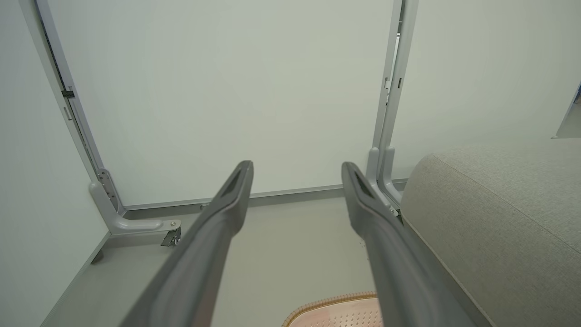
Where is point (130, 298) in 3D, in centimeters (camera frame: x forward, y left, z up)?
(57.3, 43.3, -38.4)

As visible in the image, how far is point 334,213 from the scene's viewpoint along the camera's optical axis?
2.841 ft

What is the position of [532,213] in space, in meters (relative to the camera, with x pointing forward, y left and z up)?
(0.376, -0.434, -0.104)

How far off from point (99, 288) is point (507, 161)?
3.654 feet

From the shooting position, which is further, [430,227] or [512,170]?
[430,227]

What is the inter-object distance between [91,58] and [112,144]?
10.02 inches

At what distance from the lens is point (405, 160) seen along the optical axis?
36.15 inches

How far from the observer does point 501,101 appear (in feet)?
2.882

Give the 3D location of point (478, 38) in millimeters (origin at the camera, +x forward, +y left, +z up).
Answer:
(751, -658, 413)

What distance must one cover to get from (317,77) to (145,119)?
0.553 metres

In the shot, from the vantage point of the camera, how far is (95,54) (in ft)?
1.903

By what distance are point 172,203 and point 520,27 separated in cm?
143.5

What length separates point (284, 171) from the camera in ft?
2.770

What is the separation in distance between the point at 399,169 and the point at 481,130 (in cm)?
39.3

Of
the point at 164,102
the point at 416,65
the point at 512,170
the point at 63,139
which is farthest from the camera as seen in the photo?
the point at 416,65

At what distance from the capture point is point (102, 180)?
0.728 m

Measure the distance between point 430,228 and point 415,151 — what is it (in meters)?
0.425

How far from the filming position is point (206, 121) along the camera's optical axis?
0.714 m

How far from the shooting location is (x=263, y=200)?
0.939m

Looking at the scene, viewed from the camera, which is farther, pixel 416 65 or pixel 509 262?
pixel 416 65

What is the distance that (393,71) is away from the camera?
2.490 ft

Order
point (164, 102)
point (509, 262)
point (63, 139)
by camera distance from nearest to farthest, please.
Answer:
point (509, 262)
point (63, 139)
point (164, 102)

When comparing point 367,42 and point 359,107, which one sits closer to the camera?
point 367,42
